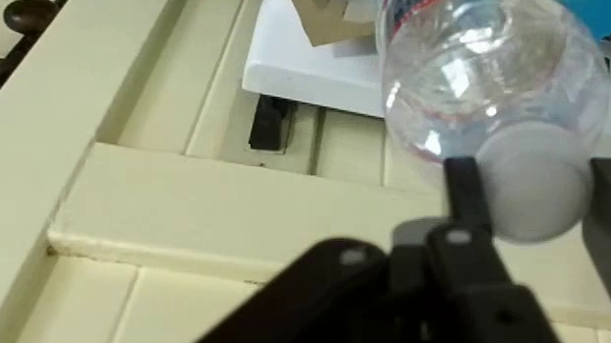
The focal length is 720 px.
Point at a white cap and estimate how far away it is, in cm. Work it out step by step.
Location: (531, 157)
Endpoints: (523, 122), (553, 237)
Size in pixels = sqrt((553 - 523)^2 + (237 - 122)^2) = 119 px
Physical size: about 2.7 cm
Depth = focal length * physical size / size in pixels = 720 * 2.7 / 119 = 16.3 cm
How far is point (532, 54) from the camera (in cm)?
18.2
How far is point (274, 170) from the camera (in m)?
0.579
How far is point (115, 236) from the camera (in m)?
0.494
